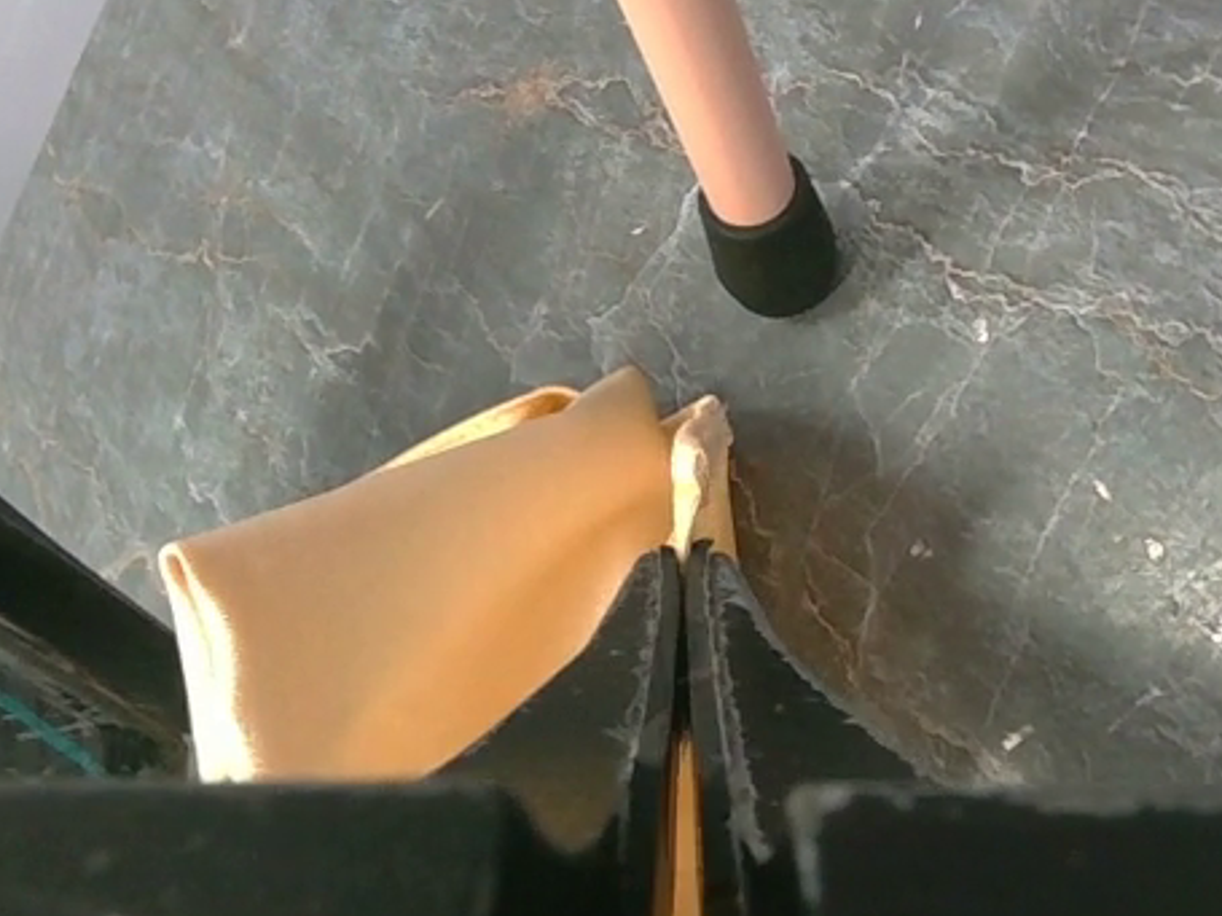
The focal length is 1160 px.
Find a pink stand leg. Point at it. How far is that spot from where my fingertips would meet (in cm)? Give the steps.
Where the fingertips would meet: pixel (685, 575), depth ~ 15.0 cm
Pink stand leg: pixel (707, 92), depth ~ 14.6 cm
Ahead = object depth - fingertip depth = 14.6 - 15.0 = -0.4 cm
Right of the fingertips ~ 0.3 cm
Down from the fingertips ~ -6.1 cm
Straight-line distance = sqrt(ahead**2 + right**2 + down**2) = sqrt((-0.4)**2 + 0.3**2 + (-6.1)**2) = 6.1 cm
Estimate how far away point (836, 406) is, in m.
0.187
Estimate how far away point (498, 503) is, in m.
0.163
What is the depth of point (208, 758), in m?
0.145
